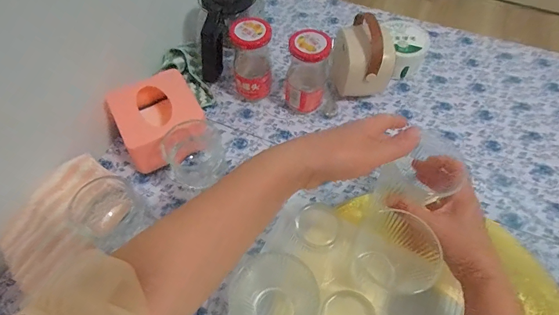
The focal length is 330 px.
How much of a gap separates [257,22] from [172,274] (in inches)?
14.27

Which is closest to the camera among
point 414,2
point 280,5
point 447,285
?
point 447,285

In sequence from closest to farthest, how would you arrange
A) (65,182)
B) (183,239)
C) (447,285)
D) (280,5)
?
(183,239) → (447,285) → (65,182) → (280,5)

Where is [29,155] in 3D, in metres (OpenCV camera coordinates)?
(-0.308, -0.002, 0.394)

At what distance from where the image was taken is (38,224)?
385mm

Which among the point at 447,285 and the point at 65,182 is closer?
the point at 447,285

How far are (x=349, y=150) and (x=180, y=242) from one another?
14.5 cm

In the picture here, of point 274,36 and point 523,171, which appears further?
point 274,36

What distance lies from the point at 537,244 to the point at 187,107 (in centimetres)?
48.8

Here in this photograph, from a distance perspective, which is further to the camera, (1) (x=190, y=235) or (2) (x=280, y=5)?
(2) (x=280, y=5)

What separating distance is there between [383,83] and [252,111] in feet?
0.687

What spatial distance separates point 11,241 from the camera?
37.9 centimetres

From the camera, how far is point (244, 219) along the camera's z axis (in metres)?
0.252

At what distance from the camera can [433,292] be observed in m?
0.363

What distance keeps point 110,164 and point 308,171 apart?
0.350m

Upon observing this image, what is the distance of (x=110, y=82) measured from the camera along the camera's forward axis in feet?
1.521

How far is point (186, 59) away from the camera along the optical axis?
1.709 feet

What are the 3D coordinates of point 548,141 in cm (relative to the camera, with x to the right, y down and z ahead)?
(41.7, -2.5, 52.7)

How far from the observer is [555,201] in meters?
0.470

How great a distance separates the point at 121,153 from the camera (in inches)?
18.92

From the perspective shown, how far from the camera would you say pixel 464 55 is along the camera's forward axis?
0.630 meters

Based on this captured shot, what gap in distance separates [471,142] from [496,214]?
12.1cm

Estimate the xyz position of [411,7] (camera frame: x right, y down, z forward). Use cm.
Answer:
(67.4, -77.2, 171.4)
